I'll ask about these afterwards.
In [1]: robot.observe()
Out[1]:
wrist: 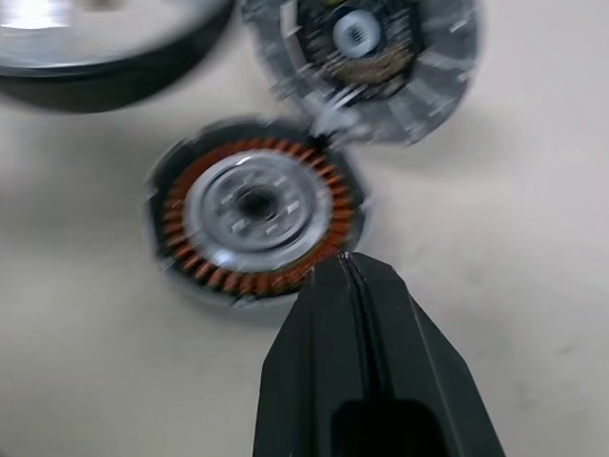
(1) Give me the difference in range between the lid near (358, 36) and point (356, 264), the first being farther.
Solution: around 73 millimeters
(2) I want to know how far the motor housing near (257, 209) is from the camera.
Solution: around 178 millimeters
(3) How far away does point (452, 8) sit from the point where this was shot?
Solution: around 137 millimeters
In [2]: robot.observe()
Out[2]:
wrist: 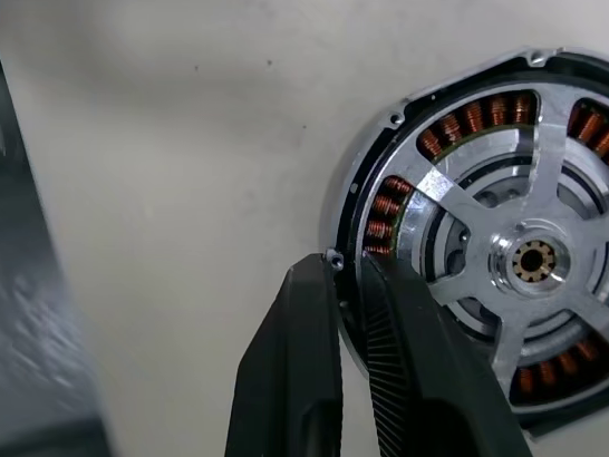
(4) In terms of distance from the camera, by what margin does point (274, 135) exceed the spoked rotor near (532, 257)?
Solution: around 37 millimeters
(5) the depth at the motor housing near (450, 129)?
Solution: around 103 millimeters
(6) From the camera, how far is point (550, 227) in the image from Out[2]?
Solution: around 98 millimeters
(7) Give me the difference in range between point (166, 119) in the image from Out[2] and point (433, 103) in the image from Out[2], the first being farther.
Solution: around 28 millimeters
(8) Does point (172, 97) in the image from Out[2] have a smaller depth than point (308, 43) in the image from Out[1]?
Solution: yes
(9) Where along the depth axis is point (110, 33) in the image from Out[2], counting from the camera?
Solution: around 131 millimeters
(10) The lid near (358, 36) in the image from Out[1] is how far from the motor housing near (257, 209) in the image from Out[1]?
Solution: around 77 millimeters
